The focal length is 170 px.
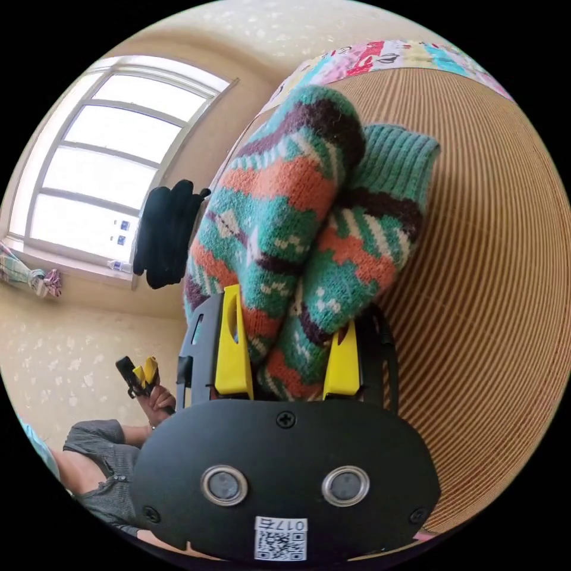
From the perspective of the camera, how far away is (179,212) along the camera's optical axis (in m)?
0.492

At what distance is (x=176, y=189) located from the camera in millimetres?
460

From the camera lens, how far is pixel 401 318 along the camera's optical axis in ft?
0.388

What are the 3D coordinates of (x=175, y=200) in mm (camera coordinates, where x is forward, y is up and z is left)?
(468, 321, 382)

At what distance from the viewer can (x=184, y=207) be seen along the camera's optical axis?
1.617 feet

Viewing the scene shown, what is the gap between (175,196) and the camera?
0.463m

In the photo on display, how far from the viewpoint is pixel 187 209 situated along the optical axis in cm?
50.0

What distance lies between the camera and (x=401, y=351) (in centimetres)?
11.3

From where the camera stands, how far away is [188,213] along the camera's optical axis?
504mm

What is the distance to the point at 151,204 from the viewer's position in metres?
0.430

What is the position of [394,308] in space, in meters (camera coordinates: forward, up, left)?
(0.124, -0.014, -0.092)
